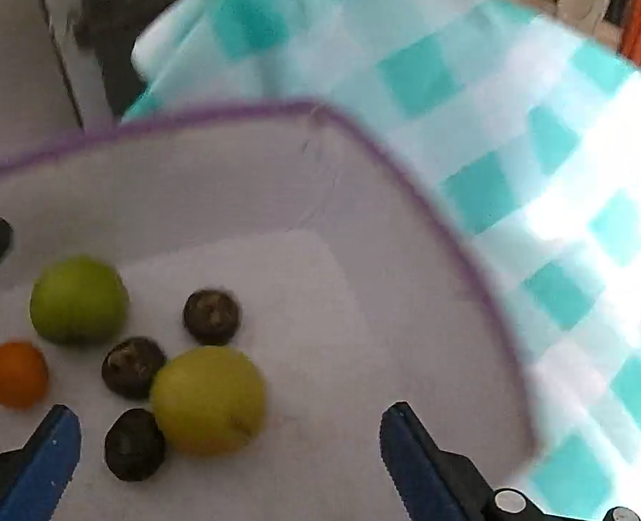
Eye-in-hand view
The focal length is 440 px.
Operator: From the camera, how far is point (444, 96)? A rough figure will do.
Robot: 0.35 m
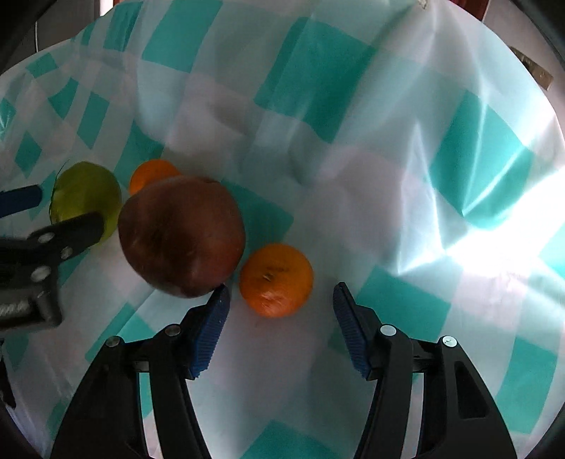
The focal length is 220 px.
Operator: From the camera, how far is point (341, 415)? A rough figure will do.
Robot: 0.08 m
